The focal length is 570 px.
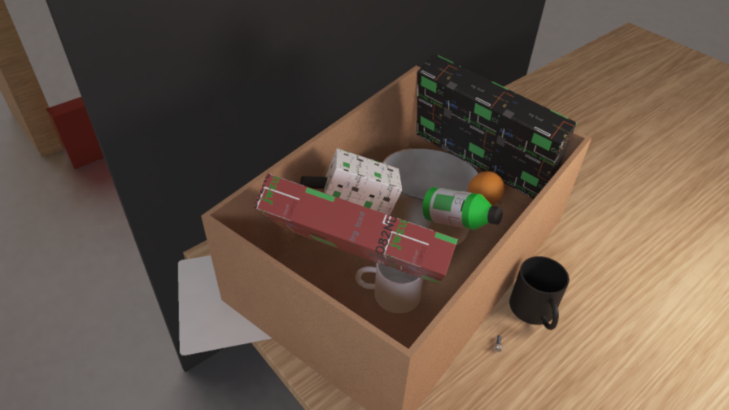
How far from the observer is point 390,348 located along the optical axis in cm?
74.6

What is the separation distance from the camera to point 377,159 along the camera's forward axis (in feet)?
4.199

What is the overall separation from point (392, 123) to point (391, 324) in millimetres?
462

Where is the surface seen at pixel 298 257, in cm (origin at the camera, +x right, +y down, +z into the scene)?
(-13.1, 10.3, 112.5)

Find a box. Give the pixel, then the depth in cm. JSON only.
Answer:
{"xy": [356, 228], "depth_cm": 81.1}

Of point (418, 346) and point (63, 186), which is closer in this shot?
point (418, 346)

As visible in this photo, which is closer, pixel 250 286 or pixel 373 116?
pixel 250 286

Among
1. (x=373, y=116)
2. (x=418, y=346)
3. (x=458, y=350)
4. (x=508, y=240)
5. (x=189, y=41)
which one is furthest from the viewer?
(x=189, y=41)

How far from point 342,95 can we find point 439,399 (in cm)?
101.2

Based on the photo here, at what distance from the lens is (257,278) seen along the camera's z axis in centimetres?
89.3

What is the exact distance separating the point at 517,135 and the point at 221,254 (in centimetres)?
54.5

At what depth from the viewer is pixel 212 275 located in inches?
42.93

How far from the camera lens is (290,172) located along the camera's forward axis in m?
1.023

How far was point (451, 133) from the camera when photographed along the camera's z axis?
1126 millimetres

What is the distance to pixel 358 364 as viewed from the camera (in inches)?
32.76

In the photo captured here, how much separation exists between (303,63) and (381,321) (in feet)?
2.590

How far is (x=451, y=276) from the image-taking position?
1.102 meters

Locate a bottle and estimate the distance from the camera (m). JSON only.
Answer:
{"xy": [460, 208], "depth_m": 0.947}

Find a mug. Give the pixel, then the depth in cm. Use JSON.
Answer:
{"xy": [534, 300], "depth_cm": 98.8}

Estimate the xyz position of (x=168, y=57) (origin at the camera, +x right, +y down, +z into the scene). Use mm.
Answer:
(-429, -323, 1247)
